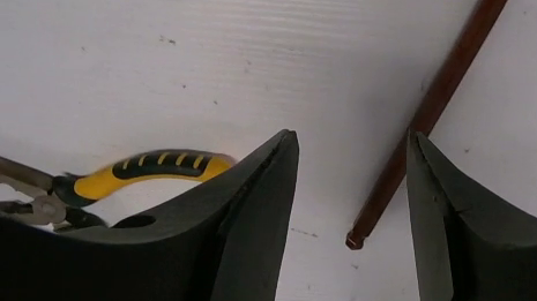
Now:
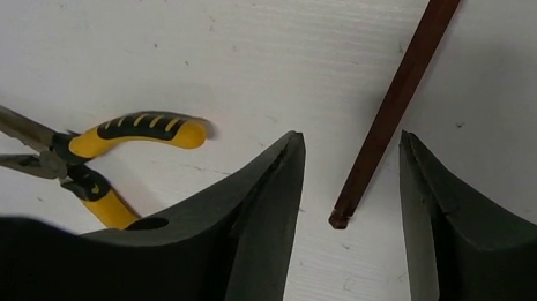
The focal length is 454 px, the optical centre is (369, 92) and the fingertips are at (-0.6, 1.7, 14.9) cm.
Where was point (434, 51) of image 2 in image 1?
[455, 89]
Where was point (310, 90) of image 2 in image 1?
[337, 125]
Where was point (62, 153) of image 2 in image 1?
[64, 196]
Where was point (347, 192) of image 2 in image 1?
[364, 215]
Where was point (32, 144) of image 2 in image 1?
[26, 190]
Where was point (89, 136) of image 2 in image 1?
[100, 177]
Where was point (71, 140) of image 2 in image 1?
[75, 181]
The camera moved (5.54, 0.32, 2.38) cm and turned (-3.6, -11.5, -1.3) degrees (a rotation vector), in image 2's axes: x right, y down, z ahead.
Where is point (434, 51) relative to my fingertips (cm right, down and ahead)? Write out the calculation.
In image 1: (455, 89)
Lens distortion: small
With the camera's turn undone = (455, 89) rotated by (3.6, 11.5, 1.3) degrees = (555, 62)
Shift in x = 555 - 434 = 121 px
Pixels from centre = 555 - 369 = 186 px
Depth = (focal length · move right - pixels from centre · move ahead) / shift = (454 · 5.54 - 186 · 2.38) / 121 = (2515.16 - 442.68) / 121 = 2072.48 / 121 = 17.1 cm
Right of the camera = (x - centre x) · depth / focal length = (434 - 369) · 17.1 / 454 = 2.4 cm
Down from the camera = (y - centre y) · depth / focal length = (51 - 92) · 17.1 / 454 = -1.5 cm
From the fingertips = (right, down, depth) - fingertips = (2.4, -1.5, 17.1) - (-0.6, 1.7, 14.9) = (3.0, -3.2, 2.2) cm
Is that point where the fingertips would close? no
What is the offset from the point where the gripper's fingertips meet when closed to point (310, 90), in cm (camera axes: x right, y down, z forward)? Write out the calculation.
In image 1: (337, 125)
Lens distortion: small
With the camera's turn undone = (337, 125) rotated by (3.6, 11.5, 1.3) degrees = (428, 97)
Shift in x = 428 - 310 = 118 px
Pixels from centre = 428 - 369 = 59 px
Depth = (focal length · move right - pixels from centre · move ahead) / shift = (454 · 5.54 - 59 · 2.38) / 118 = (2515.16 - 140.42) / 118 = 2374.74 / 118 = 20.1 cm
Right of the camera = (x - centre x) · depth / focal length = (310 - 369) · 20.1 / 454 = -2.6 cm
Down from the camera = (y - centre y) · depth / focal length = (90 - 92) · 20.1 / 454 = -0.1 cm
From the fingertips = (right, down, depth) - fingertips = (-2.6, -0.1, 20.1) - (-0.6, 1.7, 14.9) = (-2.0, -1.8, 5.2) cm
Is that point where the fingertips would close? no
